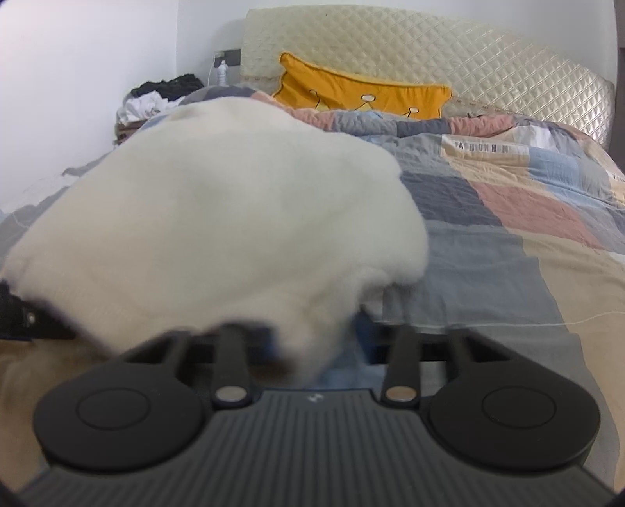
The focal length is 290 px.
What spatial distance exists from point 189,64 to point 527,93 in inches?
76.04

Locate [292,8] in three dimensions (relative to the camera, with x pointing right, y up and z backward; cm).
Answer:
(-12.5, 120.1, -111.3)

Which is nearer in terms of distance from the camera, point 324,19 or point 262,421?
point 262,421

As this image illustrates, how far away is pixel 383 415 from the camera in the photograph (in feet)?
0.164

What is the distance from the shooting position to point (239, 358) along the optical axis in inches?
2.83

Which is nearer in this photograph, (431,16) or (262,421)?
(262,421)

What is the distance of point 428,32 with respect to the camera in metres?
1.030

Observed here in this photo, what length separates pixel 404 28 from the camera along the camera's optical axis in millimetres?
1051

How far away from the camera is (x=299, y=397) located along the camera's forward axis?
0.057m

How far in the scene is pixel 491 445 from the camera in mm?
37

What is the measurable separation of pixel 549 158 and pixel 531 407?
0.668m

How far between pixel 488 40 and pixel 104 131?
1929 mm

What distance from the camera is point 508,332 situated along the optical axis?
138 mm

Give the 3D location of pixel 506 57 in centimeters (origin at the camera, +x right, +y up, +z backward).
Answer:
(93.5, 92.8, -97.8)

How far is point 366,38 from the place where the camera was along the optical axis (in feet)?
3.664

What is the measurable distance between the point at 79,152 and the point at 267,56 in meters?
1.042

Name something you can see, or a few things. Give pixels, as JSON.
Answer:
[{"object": "sweater", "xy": [219, 218]}]

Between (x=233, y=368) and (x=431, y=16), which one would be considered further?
(x=431, y=16)
